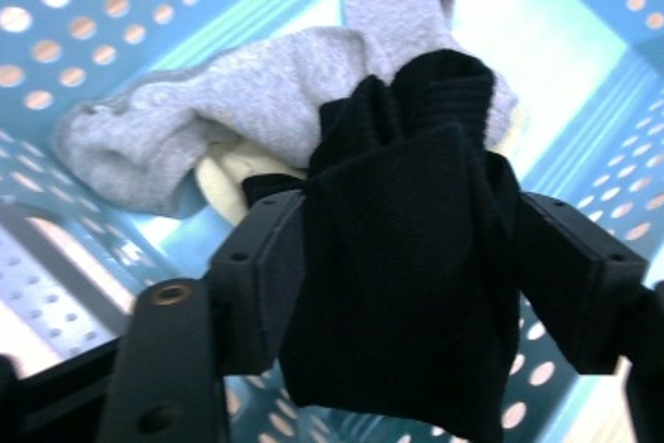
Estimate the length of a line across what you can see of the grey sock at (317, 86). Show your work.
True size ≈ 17.1 cm
Edge pixels: (80, 176), (449, 37)
Size in the image = √((449 - 80)² + (176 - 37)²) = 394 px
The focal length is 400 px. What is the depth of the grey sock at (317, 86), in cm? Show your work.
Distance = focal length × true size / size in the image = 400 × 17.1 / 394 = 17.4 cm
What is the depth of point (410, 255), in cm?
10.8
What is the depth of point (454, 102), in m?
0.114
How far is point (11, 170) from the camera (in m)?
0.119
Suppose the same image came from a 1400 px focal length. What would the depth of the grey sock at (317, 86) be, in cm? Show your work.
Distance = focal length × true size / size in the image = 1400 × 17.1 / 394 = 60.8 cm
